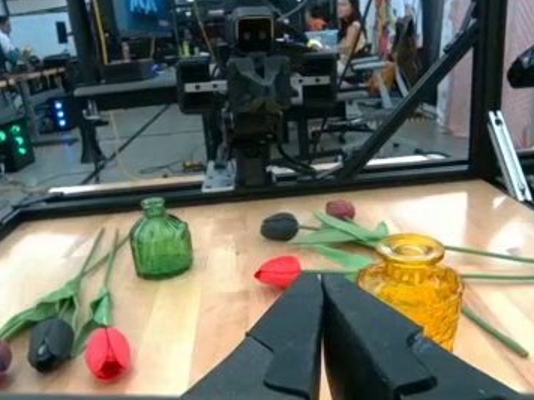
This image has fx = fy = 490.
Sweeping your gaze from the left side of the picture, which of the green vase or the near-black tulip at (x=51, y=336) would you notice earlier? the near-black tulip
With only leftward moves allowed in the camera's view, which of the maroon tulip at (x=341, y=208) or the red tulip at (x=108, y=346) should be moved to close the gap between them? the maroon tulip
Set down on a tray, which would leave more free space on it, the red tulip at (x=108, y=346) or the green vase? the red tulip
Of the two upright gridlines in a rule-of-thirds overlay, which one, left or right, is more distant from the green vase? right
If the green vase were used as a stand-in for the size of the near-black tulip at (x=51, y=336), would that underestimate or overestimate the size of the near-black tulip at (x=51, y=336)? overestimate
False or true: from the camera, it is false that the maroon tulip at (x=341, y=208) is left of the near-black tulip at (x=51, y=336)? true
